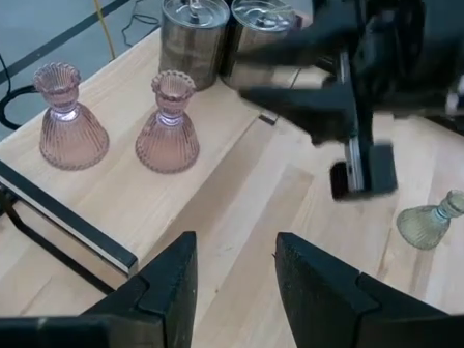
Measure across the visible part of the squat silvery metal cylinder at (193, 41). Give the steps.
True size ≈ 6.8 cm
Edges: (161, 39), (222, 43)
Size in pixels = √((222 - 161)² + (43 - 39)²) = 61 px
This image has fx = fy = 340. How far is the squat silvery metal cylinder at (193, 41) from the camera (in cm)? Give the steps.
Depth = focal length × true size / size in pixels = 340 × 6.8 / 61 = 37.9 cm
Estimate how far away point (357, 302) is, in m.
0.06
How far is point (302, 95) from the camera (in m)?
0.23
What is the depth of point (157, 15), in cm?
219.8
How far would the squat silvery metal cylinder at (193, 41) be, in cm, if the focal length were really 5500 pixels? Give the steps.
Depth = focal length × true size / size in pixels = 5500 × 6.8 / 61 = 613.1 cm
